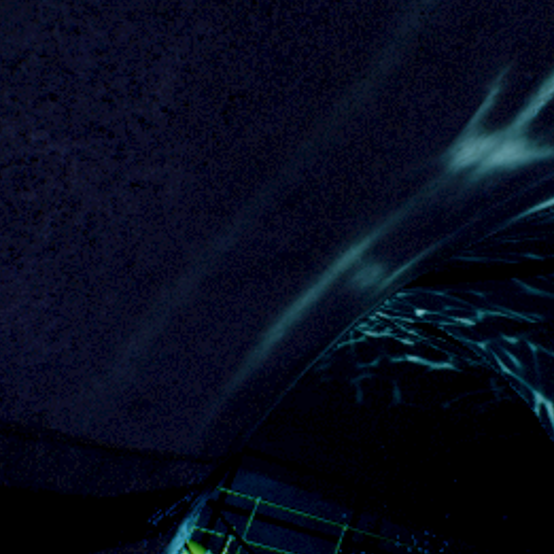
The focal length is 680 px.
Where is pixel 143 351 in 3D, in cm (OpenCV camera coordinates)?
(-22, 13, 123)

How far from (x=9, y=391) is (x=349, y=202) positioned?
2.13 feet

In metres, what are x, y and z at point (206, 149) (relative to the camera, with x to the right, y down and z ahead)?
(-0.09, -0.19, 1.06)

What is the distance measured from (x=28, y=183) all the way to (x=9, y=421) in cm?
38

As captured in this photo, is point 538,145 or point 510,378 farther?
point 510,378

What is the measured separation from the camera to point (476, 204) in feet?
5.38

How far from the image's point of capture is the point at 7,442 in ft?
3.73

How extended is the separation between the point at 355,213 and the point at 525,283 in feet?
11.5

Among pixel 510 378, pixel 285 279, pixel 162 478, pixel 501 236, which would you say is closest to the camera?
pixel 285 279

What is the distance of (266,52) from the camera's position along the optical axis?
99 cm

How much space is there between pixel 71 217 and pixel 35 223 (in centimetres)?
5

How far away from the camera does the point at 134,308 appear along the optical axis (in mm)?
1166

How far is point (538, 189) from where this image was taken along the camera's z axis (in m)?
1.80

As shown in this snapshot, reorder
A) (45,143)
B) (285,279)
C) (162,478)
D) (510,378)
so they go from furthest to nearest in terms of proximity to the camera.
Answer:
1. (510,378)
2. (162,478)
3. (285,279)
4. (45,143)

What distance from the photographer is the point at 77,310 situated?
1.10 meters

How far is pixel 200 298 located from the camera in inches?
49.0

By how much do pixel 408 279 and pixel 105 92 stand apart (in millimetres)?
1252

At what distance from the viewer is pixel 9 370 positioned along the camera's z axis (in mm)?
1087

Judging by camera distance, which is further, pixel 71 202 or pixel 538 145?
pixel 538 145

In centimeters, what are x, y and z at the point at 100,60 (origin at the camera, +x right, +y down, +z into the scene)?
(-21, -27, 93)

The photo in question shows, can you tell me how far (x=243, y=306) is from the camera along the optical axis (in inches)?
52.0

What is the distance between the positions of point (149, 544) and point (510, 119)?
4.00 ft
